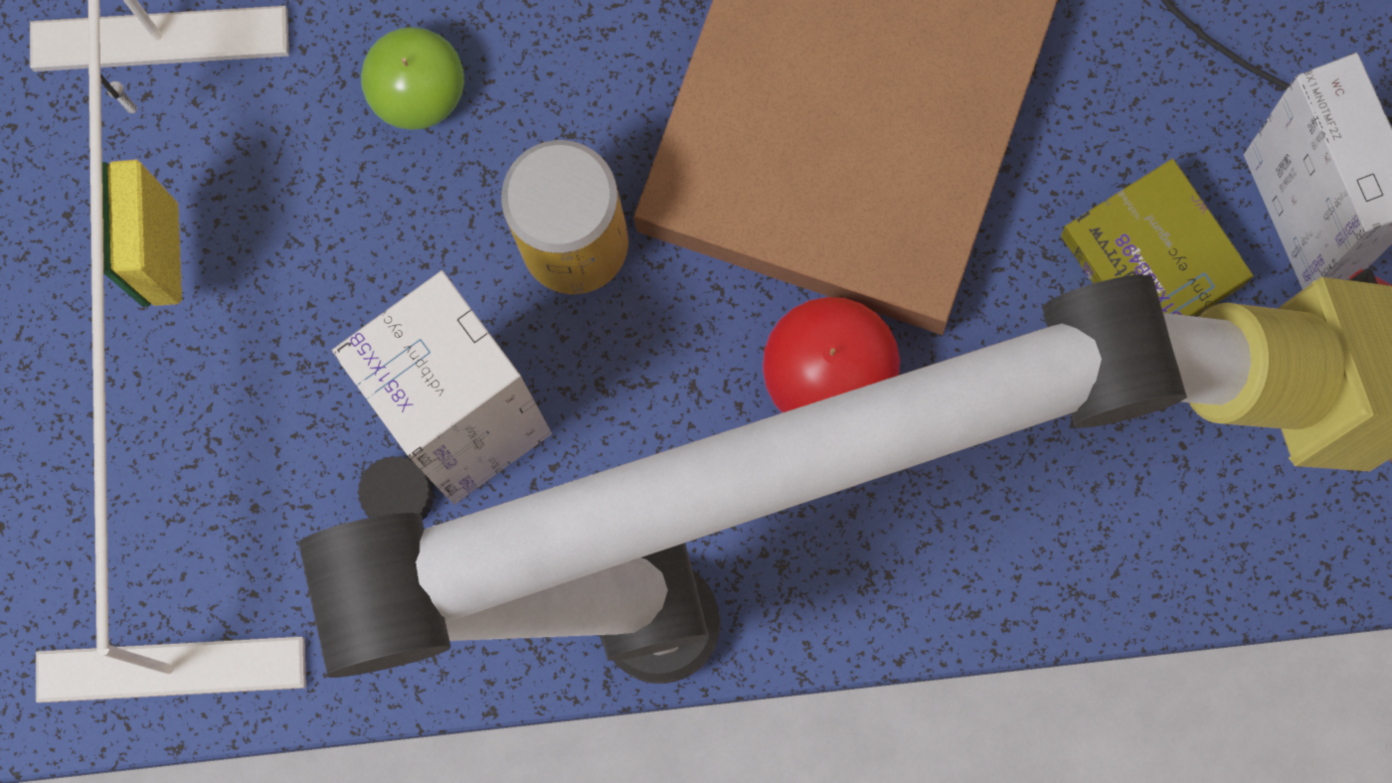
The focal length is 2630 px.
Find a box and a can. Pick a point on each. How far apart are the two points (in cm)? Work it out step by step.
Box: at (443, 389), depth ≈ 140.0 cm
Can: at (566, 216), depth ≈ 149.3 cm
Gap across the image ≈ 11.5 cm
Depth gap = 149.3 - 140.0 = 9.3 cm
Straight-line distance = √(gap across the image² + depth gap²) = √(11.5² + 9.3²) = 14.8 cm
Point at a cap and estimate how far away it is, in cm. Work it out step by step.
Pixel: (395, 488)
Edges: (358, 485), (432, 488)
Size in the image = √((432 - 358)² + (488 - 485)²) = 74 px
Physical size ≈ 4.5 cm
Distance = focal length · physical size / size in the image = 2630 · 4.5 / 74 = 159.9 cm
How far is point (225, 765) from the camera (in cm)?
228.2
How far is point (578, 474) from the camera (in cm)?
159.0
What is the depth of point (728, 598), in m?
1.574
